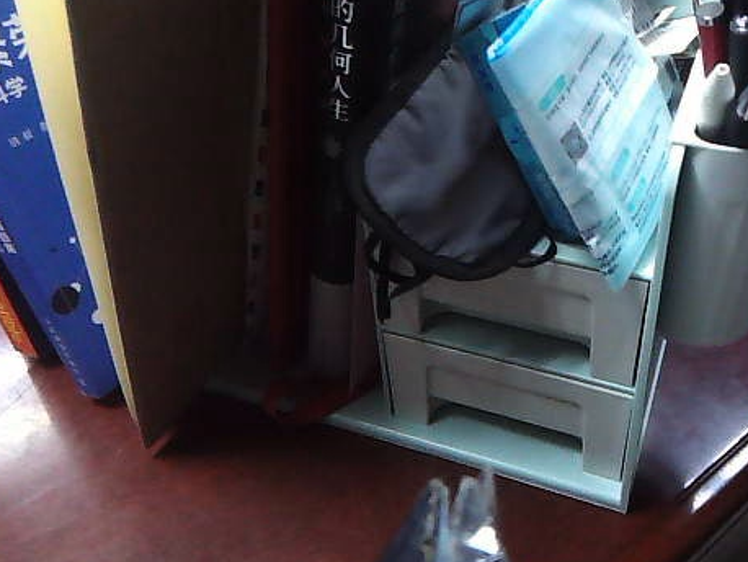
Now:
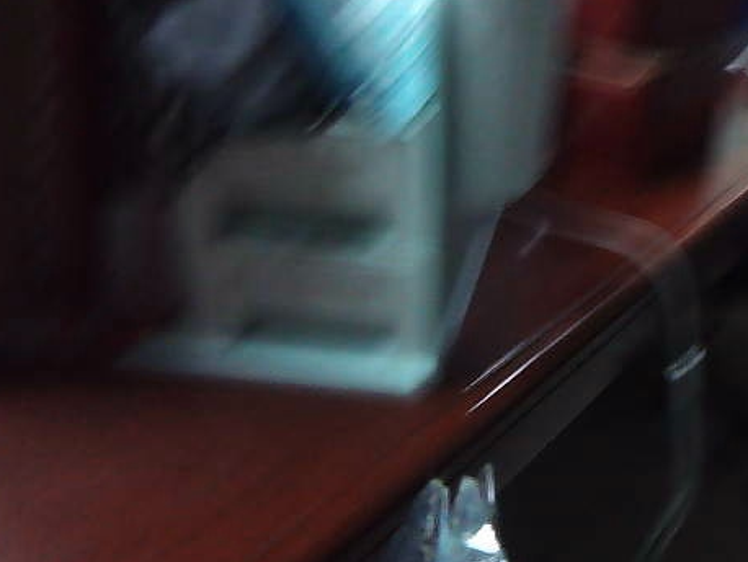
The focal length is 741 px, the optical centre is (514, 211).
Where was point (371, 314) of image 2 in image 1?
[570, 426]
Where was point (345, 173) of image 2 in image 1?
[559, 300]
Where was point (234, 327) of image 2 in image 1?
[429, 411]
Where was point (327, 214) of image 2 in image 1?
[535, 333]
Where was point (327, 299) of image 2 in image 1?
[526, 405]
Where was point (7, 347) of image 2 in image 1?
[218, 399]
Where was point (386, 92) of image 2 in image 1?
[615, 233]
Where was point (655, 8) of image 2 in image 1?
out of view
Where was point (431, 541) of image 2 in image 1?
on the gripper
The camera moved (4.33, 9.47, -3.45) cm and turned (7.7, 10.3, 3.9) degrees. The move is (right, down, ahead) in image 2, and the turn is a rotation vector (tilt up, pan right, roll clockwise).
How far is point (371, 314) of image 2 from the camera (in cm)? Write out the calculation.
In image 1: (570, 426)
Lens distortion: small
Without the rotation = (570, 426) rotated by (-7.7, -10.3, -3.9) degrees = (455, 539)
Disparity in y = 539 - 314 = 225 px
Pixels from centre = 539 - 211 = 328 px
Depth = (focal length * move down - pixels from centre * move ahead) / disparity = (741 * 9.47 - 328 * (-3.45)) / 225 = (7017.27 - (-1131.6)) / 225 = 8148.87 / 225 = 36.2 cm
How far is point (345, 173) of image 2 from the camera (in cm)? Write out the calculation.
In image 1: (559, 300)
Lens distortion: small
Without the rotation = (559, 300) rotated by (-7.7, -10.3, -3.9) degrees = (434, 405)
Disparity in y = 405 - 173 = 232 px
Pixels from centre = 405 - 211 = 194 px
Depth = (focal length * move down - pixels from centre * move ahead) / disparity = (741 * 9.47 - 194 * (-3.45)) / 232 = (7017.27 - (-669.3)) / 232 = 7686.57 / 232 = 33.1 cm
